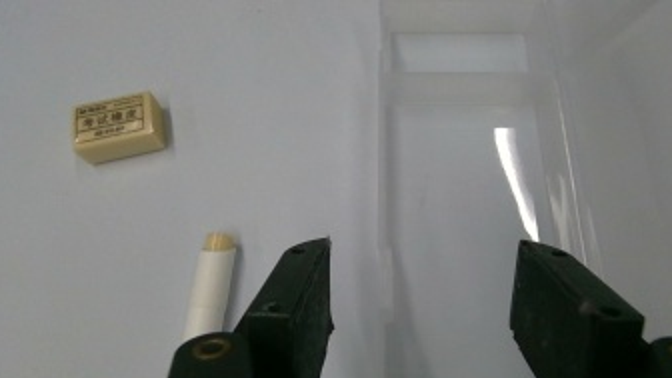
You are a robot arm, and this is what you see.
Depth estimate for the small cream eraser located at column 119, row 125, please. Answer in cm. 17.7 cm
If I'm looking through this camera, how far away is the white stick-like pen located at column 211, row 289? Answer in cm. 15.6 cm
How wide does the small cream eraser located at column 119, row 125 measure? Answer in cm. 2.4 cm
